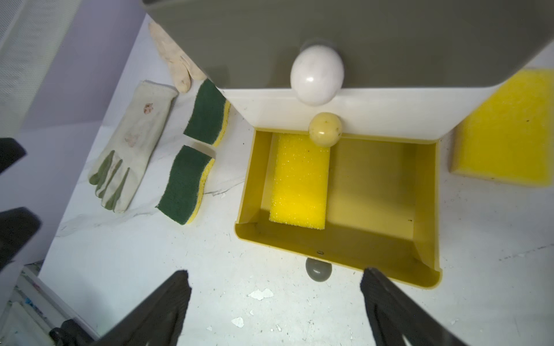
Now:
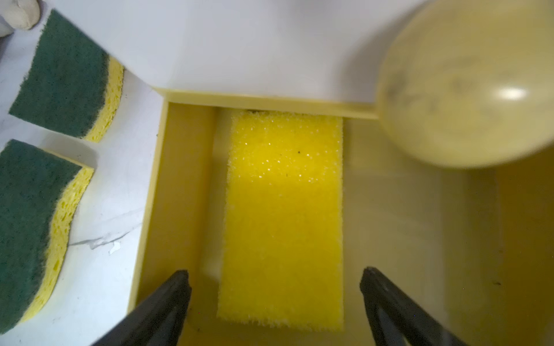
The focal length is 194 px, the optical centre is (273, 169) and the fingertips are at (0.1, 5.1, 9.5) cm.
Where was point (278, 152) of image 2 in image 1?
[299, 151]
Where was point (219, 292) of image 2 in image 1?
[270, 211]
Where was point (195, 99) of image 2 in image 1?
[265, 130]
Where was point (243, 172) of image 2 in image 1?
[283, 159]
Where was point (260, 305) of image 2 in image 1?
[288, 216]
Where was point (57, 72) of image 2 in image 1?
[204, 115]
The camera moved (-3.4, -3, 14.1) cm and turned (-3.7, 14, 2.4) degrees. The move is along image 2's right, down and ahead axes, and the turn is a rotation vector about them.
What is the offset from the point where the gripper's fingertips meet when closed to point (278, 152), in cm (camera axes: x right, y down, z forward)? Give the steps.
Same point in image 1: (299, 151)
Lens distortion: small
Without the rotation = (299, 151) rotated by (3.7, -14, -2.4) degrees = (250, 138)
Shift in x = 250 - 278 = -28 px
Pixels from centre = 250 - 273 = -23 px
Depth = (focal length * move right - pixels from centre * move ahead) / shift = (194 * (-3.4) - (-23) * 14.1) / (-28) = (-659.6 - (-324.3)) / (-28) = -335.3 / (-28) = 12.0 cm
Right of the camera ≈ 0.3 cm
Down from the camera ≈ -0.9 cm
Offset = (right, down, depth) - fingertips = (0.3, -0.9, 12.0) - (0.1, 5.1, 9.5) = (0.2, -6.0, 2.5) cm
Between the fingers? no
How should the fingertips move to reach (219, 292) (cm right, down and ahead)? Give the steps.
Same point in image 1: (270, 211)
Lens distortion: small
Without the rotation = (270, 211) rotated by (3.7, -14, -2.4) degrees = (223, 200)
Shift in y = 200 - 292 = -92 px
Pixels from centre = 200 - 169 = 31 px
Depth = (focal length * move down - pixels from centre * move ahead) / shift = (194 * (-3) - 31 * 14.1) / (-92) = (-582 - 437.1) / (-92) = -1019.1 / (-92) = 11.1 cm
Right of the camera ≈ -3.1 cm
Down from the camera ≈ 6.6 cm
Offset = (right, down, depth) - fingertips = (-3.1, 6.6, 11.1) - (0.1, 5.1, 9.5) = (-3.2, 1.5, 1.6) cm
Between the fingers? no
